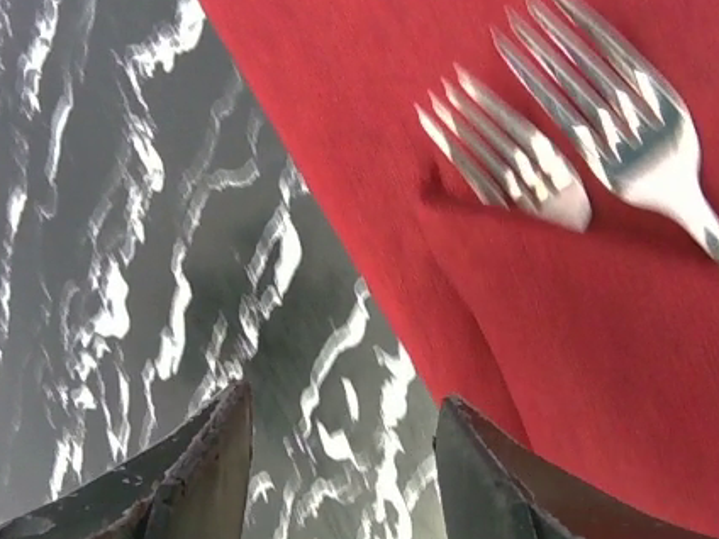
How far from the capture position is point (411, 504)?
0.770 feet

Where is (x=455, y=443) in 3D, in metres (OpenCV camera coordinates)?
(0.018, 0.032, 0.120)

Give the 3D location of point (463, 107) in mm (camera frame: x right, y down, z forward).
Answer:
(33, -51, 216)

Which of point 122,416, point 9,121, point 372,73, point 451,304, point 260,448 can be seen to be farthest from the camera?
point 9,121

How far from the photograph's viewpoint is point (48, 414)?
39.7 centimetres

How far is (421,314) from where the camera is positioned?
217 mm

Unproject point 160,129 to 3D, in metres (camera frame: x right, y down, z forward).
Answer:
(-0.097, -0.068, 0.327)

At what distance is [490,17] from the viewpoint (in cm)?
21.3

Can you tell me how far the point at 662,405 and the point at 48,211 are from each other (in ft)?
1.15

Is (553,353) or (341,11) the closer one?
(553,353)

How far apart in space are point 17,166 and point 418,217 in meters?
0.31

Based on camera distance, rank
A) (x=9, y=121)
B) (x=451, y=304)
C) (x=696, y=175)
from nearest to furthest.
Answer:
(x=696, y=175)
(x=451, y=304)
(x=9, y=121)

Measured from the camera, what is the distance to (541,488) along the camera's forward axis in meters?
0.09

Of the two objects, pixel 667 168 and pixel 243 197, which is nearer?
pixel 667 168

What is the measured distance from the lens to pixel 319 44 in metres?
0.25

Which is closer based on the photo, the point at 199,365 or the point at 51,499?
the point at 199,365

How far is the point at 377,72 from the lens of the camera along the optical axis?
0.776 feet

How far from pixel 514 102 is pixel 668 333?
0.268 ft

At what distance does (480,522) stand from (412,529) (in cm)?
14.8

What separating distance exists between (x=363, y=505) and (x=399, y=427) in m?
0.04

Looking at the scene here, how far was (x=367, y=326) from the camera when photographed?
0.813ft

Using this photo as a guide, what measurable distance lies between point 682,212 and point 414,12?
111mm

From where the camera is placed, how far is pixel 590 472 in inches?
7.33
